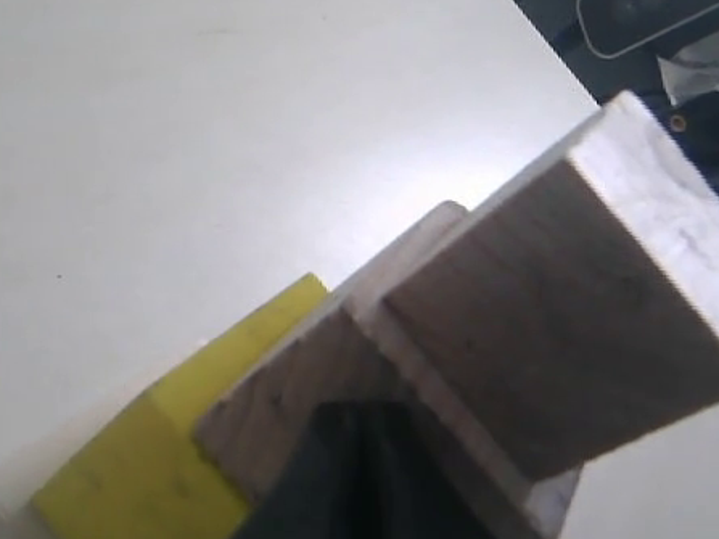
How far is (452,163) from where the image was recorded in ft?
1.865

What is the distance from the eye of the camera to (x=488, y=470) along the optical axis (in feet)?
0.393

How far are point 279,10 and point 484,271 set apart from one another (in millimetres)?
454

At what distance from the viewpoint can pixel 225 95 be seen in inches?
17.38

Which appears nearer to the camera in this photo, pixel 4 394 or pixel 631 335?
pixel 631 335

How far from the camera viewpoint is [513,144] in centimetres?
65.3

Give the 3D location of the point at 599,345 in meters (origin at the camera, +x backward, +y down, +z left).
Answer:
(-0.107, 0.010, -0.032)

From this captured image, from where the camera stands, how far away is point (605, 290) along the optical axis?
0.104 m

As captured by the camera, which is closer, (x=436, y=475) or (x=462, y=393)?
(x=436, y=475)

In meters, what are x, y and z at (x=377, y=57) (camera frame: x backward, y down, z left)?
(-0.579, -0.156, -0.013)

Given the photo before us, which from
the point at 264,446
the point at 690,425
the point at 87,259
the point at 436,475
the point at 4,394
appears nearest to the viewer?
the point at 436,475

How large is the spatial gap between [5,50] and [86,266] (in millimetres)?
113

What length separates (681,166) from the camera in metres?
0.122

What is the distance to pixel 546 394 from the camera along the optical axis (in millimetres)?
114

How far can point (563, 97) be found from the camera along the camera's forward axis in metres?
0.783

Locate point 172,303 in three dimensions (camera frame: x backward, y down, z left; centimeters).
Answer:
(-34.3, 1.5, 8.1)

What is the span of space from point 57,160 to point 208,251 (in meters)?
0.077

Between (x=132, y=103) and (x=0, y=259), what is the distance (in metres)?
0.120

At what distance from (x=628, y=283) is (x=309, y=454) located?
46 millimetres

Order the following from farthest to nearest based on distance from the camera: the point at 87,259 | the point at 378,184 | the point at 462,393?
the point at 378,184
the point at 87,259
the point at 462,393

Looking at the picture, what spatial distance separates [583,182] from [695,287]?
2.0cm

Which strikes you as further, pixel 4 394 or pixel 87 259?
pixel 87 259

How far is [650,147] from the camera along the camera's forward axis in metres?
0.119
